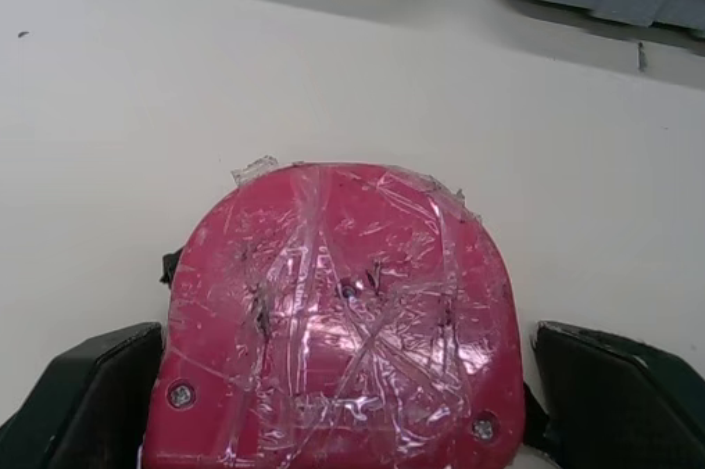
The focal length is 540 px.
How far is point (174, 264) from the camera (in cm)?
10.7
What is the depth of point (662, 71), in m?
0.134
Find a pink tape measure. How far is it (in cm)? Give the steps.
Location: (336, 319)
Opposite edges: (165, 338), (515, 311)
Size in the image = sqrt((515 - 165)^2 + (338 - 311)^2) = 351 px
Real size: about 5.4 cm
Depth = focal length * real size / size in the image = 540 * 5.4 / 351 = 8.3 cm
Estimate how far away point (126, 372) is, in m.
0.082
